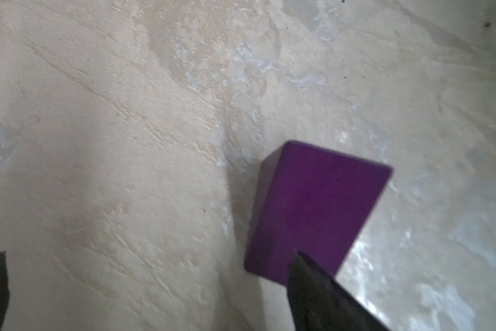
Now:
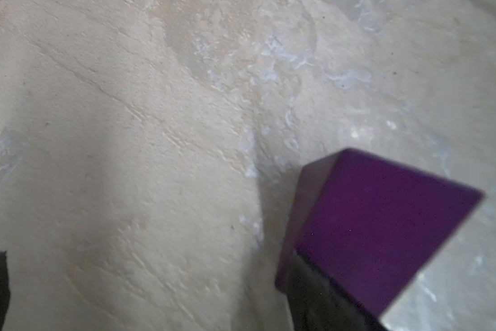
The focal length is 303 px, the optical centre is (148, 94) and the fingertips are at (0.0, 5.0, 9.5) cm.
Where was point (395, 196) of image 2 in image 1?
[330, 174]
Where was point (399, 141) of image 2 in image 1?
[347, 135]
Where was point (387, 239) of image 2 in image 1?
[326, 211]
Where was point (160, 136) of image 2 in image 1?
[143, 130]
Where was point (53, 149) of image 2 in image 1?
[45, 142]
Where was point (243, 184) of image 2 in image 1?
[214, 172]
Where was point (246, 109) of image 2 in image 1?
[218, 107]
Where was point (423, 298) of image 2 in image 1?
[362, 267]
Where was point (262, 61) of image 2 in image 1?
[233, 66]
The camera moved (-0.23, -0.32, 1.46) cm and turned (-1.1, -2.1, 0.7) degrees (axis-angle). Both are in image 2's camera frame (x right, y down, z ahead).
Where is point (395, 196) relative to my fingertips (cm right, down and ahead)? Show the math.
Same point in image 1: (330, 174)
Lens distortion: small
Without the rotation = (330, 174) rotated by (1.1, 2.1, -0.7) degrees = (345, 167)
Disparity in x = 345 - 395 = -50 px
Pixels from centre = 345 - 148 = 197 px
Depth = (focal length * move right - pixels from centre * move ahead) / disparity = (303 * (-0.23) - 197 * 1.46) / (-50) = (-69.69 - 287.62) / (-50) = -357.31 / (-50) = 7.1 cm
Right of the camera = (x - centre x) * depth / focal length = (395 - 148) * 7.1 / 303 = 5.8 cm
Down from the camera = (y - centre y) * depth / focal length = (196 - 94) * 7.1 / 303 = 2.4 cm
From the fingertips = (right, down, depth) - fingertips = (5.8, 2.4, 7.1) - (0.0, 5.0, 9.5) = (5.8, -2.6, -2.4) cm
Between the fingers? no
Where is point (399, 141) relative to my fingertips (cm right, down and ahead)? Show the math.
Same point in image 1: (347, 135)
Lens distortion: small
Without the rotation = (347, 135) rotated by (1.1, 2.1, -0.7) degrees = (363, 127)
Disparity in x = 363 - 399 = -36 px
Pixels from centre = 363 - 148 = 215 px
Depth = (focal length * move right - pixels from centre * move ahead) / disparity = (303 * (-0.23) - 215 * 1.46) / (-36) = (-69.69 - 313.9) / (-36) = -383.59 / (-36) = 10.7 cm
Right of the camera = (x - centre x) * depth / focal length = (399 - 148) * 10.7 / 303 = 8.9 cm
Down from the camera = (y - centre y) * depth / focal length = (141 - 94) * 10.7 / 303 = 1.7 cm
From the fingertips = (right, down, depth) - fingertips = (8.9, 1.7, 10.7) - (0.0, 5.0, 9.5) = (8.9, -3.3, 1.2) cm
Between the fingers? no
